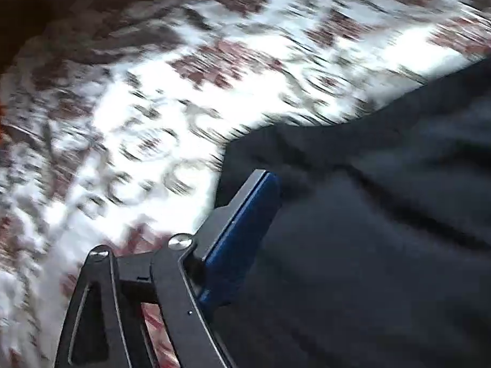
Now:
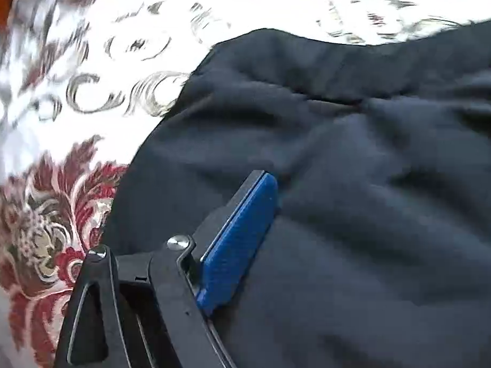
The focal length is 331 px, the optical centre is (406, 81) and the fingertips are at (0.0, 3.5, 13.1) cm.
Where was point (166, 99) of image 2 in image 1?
[192, 181]
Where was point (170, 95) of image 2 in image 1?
[193, 177]
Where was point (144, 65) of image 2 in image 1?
[165, 160]
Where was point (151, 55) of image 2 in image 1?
[167, 151]
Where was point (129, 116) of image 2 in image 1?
[168, 199]
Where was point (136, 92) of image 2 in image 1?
[165, 181]
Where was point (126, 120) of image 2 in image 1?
[165, 201]
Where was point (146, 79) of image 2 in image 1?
[168, 169]
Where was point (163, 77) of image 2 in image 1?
[179, 163]
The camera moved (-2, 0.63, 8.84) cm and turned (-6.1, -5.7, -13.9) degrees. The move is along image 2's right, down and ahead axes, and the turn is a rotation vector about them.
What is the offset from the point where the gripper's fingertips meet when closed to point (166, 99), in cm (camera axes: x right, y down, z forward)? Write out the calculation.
In image 1: (192, 181)
Lens distortion: too large to triangulate
Estimated depth ≈ 19.4 cm
Right of the camera ≈ -17.5 cm
Down from the camera ≈ 1.3 cm
Offset = (right, down, depth) − fingertips = (-17.5, 1.3, 19.4) − (0.0, 3.5, 13.1) = (-17.5, -2.2, 6.3) cm
Between the fingers? no
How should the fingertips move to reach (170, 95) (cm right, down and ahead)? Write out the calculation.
In image 1: (193, 177)
Lens distortion: too large to triangulate
Estimated depth ≈ 19.8 cm
Right of the camera ≈ -17.4 cm
Down from the camera ≈ 1.0 cm
Offset = (right, down, depth) − fingertips = (-17.4, 1.0, 19.8) − (0.0, 3.5, 13.1) = (-17.4, -2.5, 6.7) cm
Between the fingers? no
